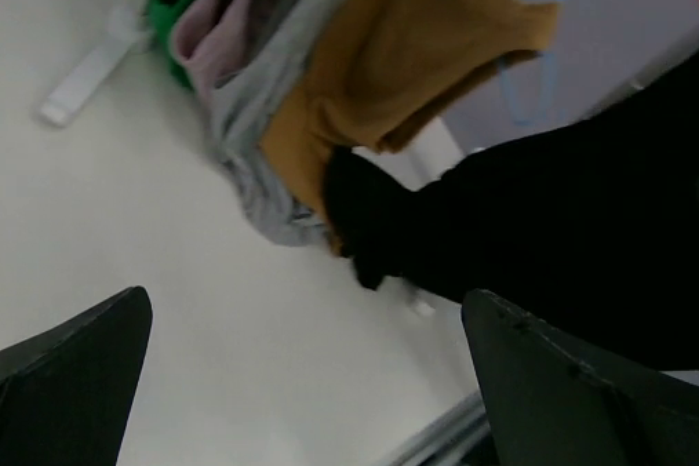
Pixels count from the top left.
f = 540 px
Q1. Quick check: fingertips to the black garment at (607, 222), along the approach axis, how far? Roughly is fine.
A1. About 0.20 m

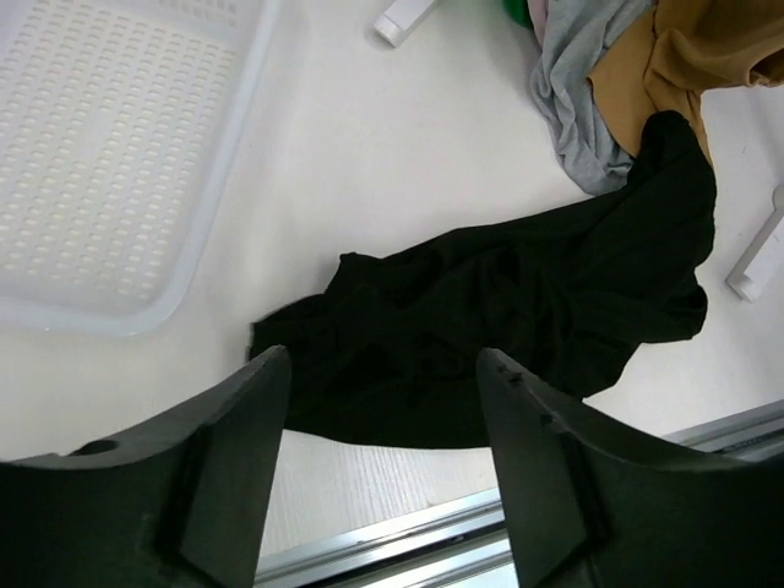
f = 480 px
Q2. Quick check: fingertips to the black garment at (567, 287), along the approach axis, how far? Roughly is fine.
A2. About 0.21 m

